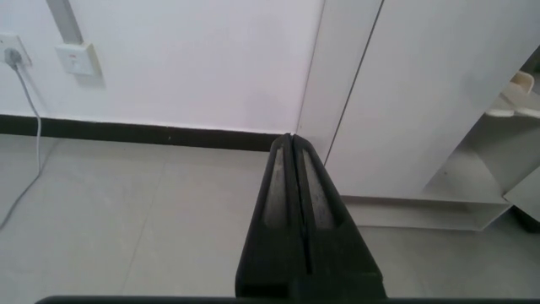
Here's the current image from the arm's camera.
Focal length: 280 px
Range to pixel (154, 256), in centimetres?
60.8 cm.
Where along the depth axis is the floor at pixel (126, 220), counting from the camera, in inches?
Its depth is about 25.8 in.
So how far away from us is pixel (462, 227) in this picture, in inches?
Pixel (462, 227) sits about 29.5 in away.
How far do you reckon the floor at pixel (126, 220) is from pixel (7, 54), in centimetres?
About 47.5 cm.
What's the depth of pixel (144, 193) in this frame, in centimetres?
70.8 cm, roughly.
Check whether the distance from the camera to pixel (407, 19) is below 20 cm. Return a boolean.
false
